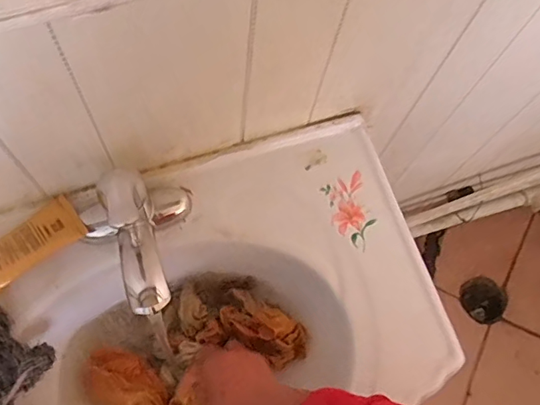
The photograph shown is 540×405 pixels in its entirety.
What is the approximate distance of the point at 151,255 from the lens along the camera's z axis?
0.52 meters

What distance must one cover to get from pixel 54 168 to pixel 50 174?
1.2cm

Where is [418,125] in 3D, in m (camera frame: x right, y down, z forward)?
(0.231, -0.120, 0.830)

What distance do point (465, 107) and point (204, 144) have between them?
0.56 m

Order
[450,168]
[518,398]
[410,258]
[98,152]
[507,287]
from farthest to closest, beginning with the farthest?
[507,287], [518,398], [450,168], [410,258], [98,152]

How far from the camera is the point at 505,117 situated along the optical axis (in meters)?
0.96

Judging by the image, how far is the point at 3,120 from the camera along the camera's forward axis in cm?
42.5

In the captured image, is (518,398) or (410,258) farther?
(518,398)

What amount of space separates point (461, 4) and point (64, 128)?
408mm

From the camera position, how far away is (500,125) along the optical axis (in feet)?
3.21

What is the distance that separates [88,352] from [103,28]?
0.41 meters

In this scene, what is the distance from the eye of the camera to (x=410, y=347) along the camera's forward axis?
22.25 inches

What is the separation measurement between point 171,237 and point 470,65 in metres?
0.45

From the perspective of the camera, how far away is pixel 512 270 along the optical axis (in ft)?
5.08

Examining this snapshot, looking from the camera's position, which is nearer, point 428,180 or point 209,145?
point 209,145

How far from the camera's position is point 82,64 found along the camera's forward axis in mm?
406

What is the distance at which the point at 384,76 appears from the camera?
0.62 m

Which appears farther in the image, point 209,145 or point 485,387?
point 485,387

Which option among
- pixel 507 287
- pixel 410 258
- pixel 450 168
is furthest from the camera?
pixel 507 287

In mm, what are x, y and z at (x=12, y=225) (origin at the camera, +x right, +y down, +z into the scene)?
(-309, 28, 583)

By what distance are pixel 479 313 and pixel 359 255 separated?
969mm

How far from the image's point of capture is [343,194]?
62.2 cm

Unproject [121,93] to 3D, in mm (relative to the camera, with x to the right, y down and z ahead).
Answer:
(-138, -99, 465)
